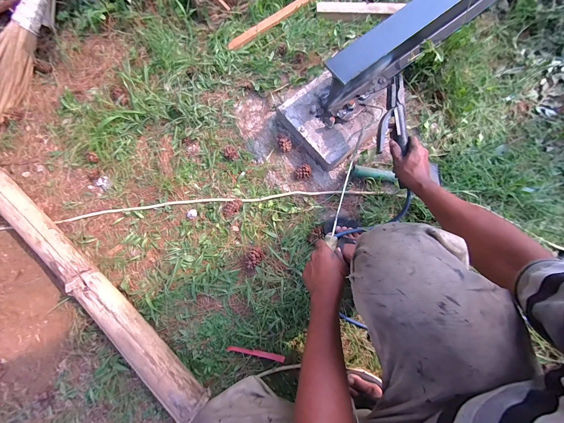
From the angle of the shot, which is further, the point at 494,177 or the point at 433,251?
the point at 494,177

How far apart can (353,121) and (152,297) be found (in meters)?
0.786

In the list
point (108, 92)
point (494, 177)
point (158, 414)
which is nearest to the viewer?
point (158, 414)

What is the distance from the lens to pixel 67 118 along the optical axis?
2.662 feet

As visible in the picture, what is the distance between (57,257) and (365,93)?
38.97 inches

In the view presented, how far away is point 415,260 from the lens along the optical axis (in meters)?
0.250

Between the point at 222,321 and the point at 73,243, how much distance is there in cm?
49.5

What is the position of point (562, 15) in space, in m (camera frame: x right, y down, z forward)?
(1.103, -0.772, 0.951)

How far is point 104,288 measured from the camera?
662mm

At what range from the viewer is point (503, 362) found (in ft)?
0.842

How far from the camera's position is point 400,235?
27.3 centimetres

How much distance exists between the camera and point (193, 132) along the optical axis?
0.799 metres

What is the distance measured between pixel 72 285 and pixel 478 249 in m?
0.929

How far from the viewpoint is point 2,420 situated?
2.107 feet

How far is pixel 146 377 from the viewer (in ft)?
1.960

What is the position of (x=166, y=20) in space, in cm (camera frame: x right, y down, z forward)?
(-41.9, -69.3, 87.6)

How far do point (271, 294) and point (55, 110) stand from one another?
3.109ft

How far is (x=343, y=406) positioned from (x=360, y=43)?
2.486 feet

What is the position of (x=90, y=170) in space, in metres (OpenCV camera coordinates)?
(-0.617, -0.133, 0.780)

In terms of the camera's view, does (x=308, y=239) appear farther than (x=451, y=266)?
Yes

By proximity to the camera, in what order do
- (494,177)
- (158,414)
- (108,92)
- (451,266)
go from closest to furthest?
1. (451,266)
2. (158,414)
3. (494,177)
4. (108,92)

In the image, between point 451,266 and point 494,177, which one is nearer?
point 451,266

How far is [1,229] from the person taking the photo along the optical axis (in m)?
0.741
